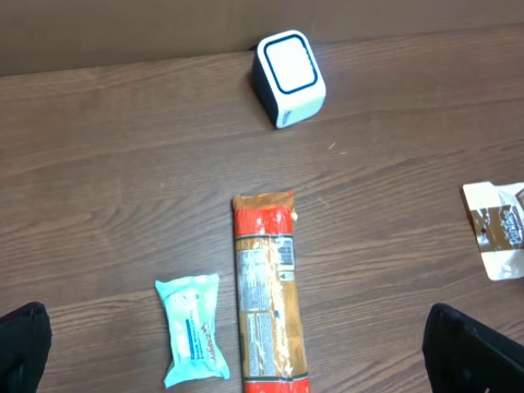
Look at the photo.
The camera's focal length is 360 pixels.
With respect to the fingers, the brown snack pouch at (275, 366) is located on the right.
Depth-wise, along the approach, the brown snack pouch at (275, 366) lies in front of the fingers by 0.23 metres.
In my own camera frame, to point at the brown snack pouch at (275, 366) I have to go down.
